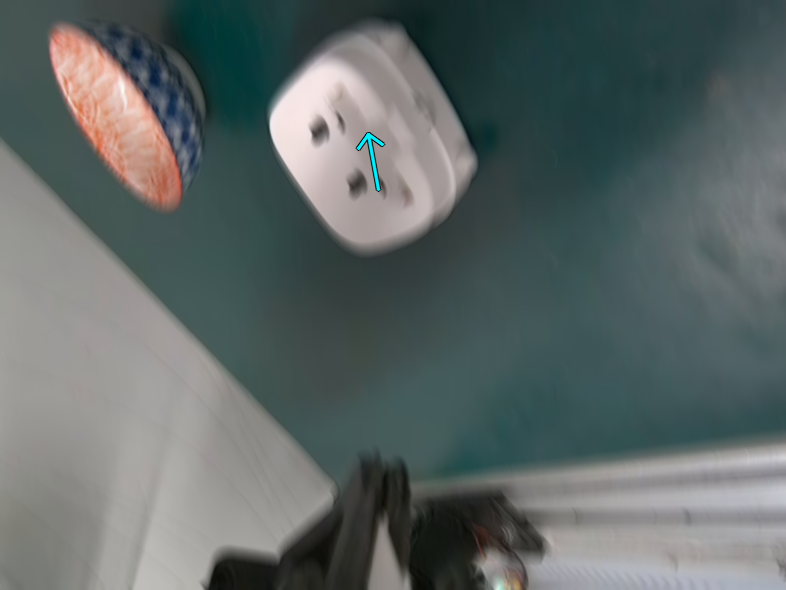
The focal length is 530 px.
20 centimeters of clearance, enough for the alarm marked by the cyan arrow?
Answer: Yep
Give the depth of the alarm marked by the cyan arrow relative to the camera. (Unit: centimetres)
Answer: About 24.1 centimeters
